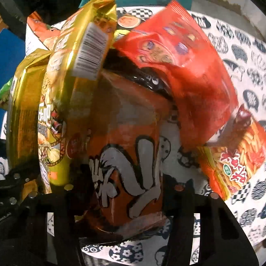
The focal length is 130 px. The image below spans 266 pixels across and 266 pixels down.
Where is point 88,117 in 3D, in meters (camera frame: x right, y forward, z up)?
(-0.027, 0.073, 0.010)

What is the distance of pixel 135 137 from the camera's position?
0.068 meters

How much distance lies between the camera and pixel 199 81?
9.1 centimetres

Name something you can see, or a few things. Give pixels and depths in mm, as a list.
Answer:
- red bag (180,61): 85 mm

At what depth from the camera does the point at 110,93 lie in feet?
0.240

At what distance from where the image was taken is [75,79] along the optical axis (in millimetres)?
57

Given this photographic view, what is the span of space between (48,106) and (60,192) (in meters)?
0.056

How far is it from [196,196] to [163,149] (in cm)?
7.0

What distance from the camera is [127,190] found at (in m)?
0.061

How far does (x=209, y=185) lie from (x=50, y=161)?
0.492 ft

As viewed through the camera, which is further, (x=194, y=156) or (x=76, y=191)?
(x=194, y=156)

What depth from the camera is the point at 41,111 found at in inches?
2.56

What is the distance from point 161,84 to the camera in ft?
0.430

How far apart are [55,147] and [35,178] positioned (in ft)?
0.236

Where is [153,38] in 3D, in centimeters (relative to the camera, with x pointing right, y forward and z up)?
(1.8, 8.0, 7.6)

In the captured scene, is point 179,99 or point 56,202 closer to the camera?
point 56,202

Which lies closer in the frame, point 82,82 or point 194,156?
point 82,82

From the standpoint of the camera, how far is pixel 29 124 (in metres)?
0.084
